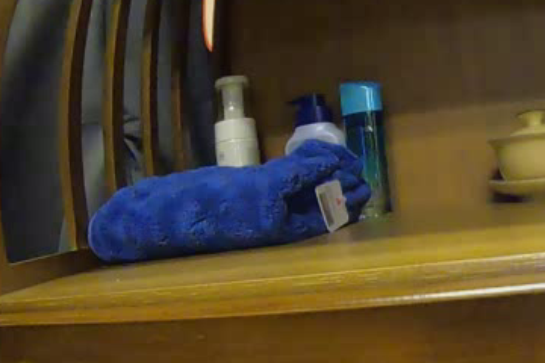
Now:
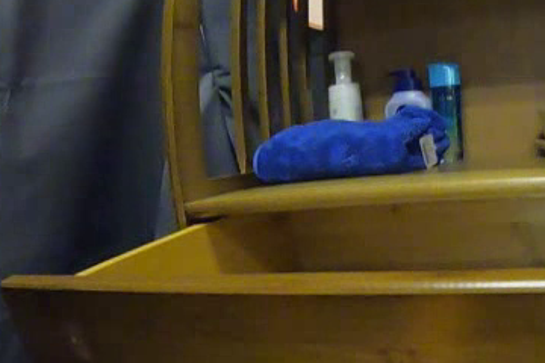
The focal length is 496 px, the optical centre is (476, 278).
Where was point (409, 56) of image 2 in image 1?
[321, 80]
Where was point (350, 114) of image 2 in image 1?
[242, 158]
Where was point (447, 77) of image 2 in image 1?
[364, 101]
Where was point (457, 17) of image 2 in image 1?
[384, 27]
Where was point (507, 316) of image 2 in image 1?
moved
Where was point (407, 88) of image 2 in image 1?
[314, 119]
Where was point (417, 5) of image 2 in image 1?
[328, 14]
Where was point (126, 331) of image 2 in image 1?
moved
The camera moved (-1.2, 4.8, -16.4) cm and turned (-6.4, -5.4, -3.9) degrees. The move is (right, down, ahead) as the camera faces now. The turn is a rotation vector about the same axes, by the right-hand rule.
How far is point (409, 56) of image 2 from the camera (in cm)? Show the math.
Match in image 1: (321, 80)
Lens distortion: too large to triangulate
Depth by eye ~ 60.9 cm
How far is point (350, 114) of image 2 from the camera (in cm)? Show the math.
Match in image 1: (242, 158)
Lens distortion: too large to triangulate
Depth by eye ~ 59.7 cm
